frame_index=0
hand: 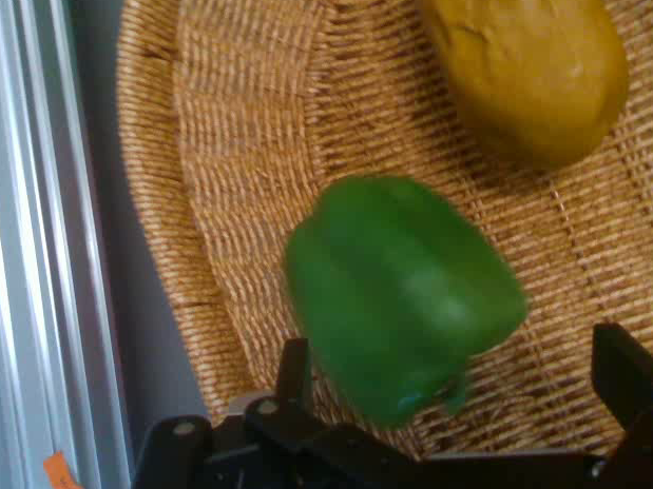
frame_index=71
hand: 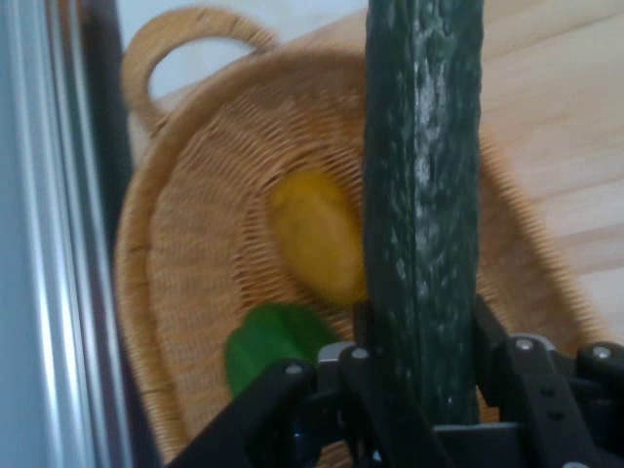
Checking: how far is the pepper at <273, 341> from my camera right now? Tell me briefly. Depth: 0.351 metres.
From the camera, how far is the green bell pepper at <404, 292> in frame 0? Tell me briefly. Somewhere near 0.209 metres.
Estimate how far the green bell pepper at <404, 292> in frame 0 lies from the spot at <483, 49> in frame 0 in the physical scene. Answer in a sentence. The distance is about 0.081 metres.
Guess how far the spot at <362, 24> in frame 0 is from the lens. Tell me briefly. 0.265 metres.
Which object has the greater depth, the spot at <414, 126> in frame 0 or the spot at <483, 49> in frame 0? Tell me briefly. The spot at <414, 126> in frame 0, by depth.
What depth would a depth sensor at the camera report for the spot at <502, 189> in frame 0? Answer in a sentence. That's 0.249 metres.
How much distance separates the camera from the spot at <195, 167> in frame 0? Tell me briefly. Depth: 0.265 metres.
